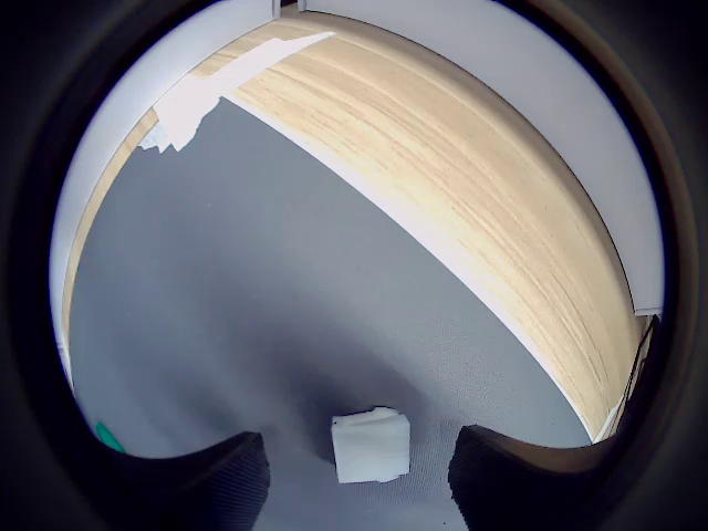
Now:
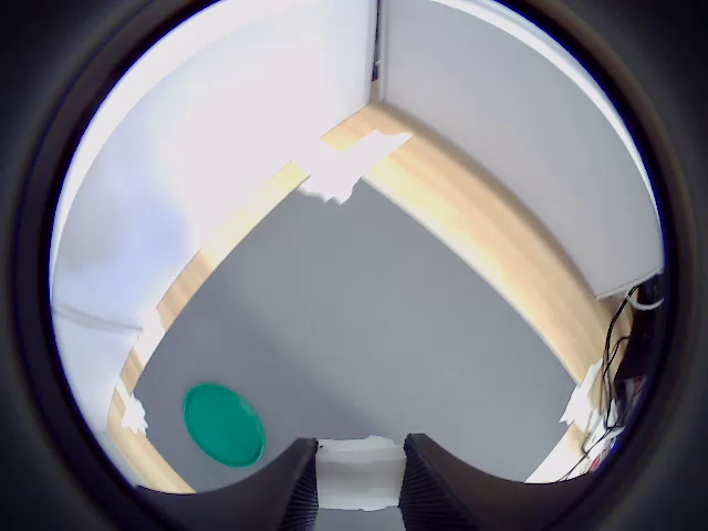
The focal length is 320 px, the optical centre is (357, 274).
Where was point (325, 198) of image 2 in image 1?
[161, 148]
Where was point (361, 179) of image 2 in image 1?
[221, 102]
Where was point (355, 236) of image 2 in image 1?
[182, 210]
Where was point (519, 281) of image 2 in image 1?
[546, 300]
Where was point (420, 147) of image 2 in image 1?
[343, 46]
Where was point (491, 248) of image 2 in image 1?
[492, 224]
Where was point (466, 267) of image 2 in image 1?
[428, 271]
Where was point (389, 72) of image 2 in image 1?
out of view
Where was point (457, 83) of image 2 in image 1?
out of view
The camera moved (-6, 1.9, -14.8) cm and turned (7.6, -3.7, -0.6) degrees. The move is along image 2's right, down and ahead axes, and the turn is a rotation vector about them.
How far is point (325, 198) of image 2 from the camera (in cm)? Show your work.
Match in image 1: (161, 148)
Lens distortion: too large to triangulate
Estimated depth ≈ 26.5 cm
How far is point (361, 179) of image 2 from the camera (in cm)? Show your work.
Match in image 1: (221, 102)
Lens distortion: too large to triangulate
Estimated depth ≈ 27.0 cm
